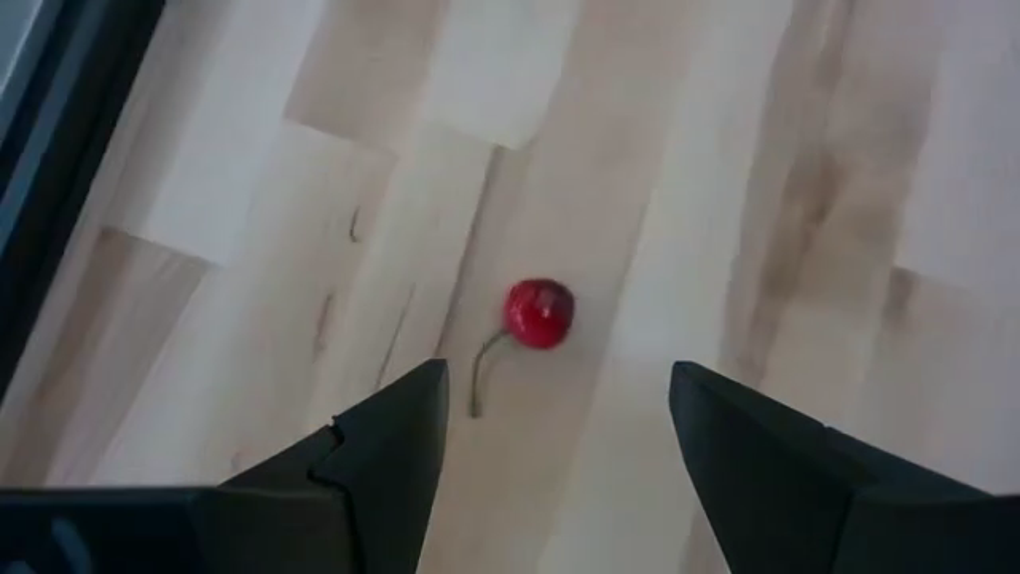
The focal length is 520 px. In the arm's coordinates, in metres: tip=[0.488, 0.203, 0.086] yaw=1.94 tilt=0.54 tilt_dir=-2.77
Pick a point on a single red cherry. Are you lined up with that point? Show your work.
Single red cherry: pixel (539, 313)
Going straight down, the gripper lands at: (546, 385)
Error right in the image ≈ -0.002 m
Error up in the image ≈ 0.021 m
Image right, in the arm's axes = (cos(yaw), sin(yaw)) = (cos(1.94), sin(1.94)) = (-0.361, 0.933)
Image up, in the arm's axes = (-sin(yaw), cos(yaw)) = (-0.933, -0.361)
Move = error right * image right + error up * image up = -0.002 * (-0.361, 0.933) + 0.021 * (-0.933, -0.361) = (-0.019, -0.009) m
Goal = tip + move = (0.488, 0.203) + (-0.019, -0.009) = (0.469, 0.194) m
Length of the move = sqrt((-0.019)^2 + (-0.009)^2) = 0.021 m
Lined up (within 0.02 m)? 0.021 >= 0.02, so no
